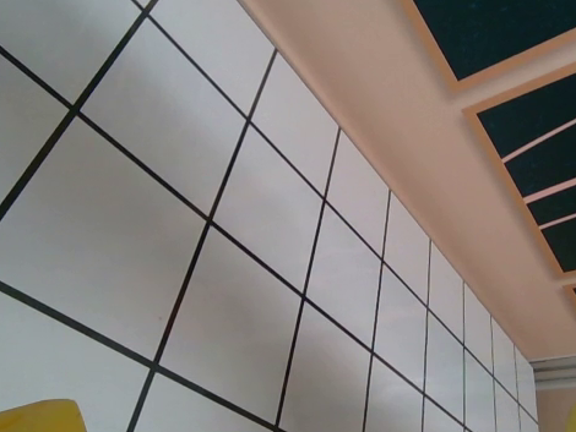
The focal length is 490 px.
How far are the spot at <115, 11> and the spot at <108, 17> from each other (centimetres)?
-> 0.9 cm.
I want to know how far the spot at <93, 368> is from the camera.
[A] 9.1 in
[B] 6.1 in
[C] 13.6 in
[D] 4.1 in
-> [A]
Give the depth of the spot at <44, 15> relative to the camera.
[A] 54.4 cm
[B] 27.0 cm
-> [B]
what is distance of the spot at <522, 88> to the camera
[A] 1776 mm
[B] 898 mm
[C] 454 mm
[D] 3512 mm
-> [C]
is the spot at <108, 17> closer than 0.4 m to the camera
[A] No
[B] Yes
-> [B]
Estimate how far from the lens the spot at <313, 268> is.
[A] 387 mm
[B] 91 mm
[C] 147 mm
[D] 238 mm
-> [A]
